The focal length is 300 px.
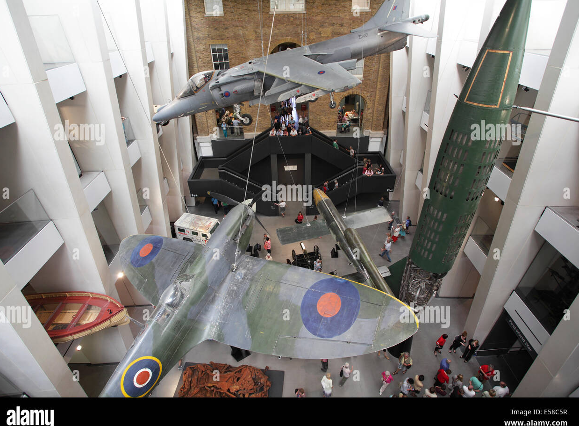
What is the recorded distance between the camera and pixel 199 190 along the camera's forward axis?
16874 millimetres

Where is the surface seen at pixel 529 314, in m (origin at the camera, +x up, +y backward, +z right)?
(-2.83, -8.28, 6.69)

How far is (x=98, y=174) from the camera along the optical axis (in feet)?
30.5

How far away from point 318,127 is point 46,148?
16.8m

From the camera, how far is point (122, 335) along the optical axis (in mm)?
9473

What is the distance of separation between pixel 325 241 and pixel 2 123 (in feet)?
41.8

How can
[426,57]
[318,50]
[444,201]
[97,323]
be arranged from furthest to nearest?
[426,57] → [318,50] → [97,323] → [444,201]

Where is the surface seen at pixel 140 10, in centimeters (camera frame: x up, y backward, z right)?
(736, -1079, -543)

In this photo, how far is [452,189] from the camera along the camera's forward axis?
5778mm

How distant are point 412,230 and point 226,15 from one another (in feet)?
53.5

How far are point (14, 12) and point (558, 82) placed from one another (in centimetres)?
1082

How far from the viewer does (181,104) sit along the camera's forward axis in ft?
35.6

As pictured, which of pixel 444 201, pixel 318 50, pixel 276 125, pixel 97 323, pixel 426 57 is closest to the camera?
pixel 444 201

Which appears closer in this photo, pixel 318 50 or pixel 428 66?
pixel 318 50

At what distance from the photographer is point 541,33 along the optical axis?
26.3 ft

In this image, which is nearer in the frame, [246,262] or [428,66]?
[246,262]

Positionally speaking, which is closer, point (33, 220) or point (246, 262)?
point (33, 220)

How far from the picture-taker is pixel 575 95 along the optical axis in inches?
256

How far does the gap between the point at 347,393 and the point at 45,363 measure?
25.7 feet

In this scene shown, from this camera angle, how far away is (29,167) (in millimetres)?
6475

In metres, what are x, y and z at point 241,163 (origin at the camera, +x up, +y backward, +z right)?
(2.93, -17.71, -2.88)

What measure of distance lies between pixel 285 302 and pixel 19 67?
7.42 metres

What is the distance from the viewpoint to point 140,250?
9666 millimetres
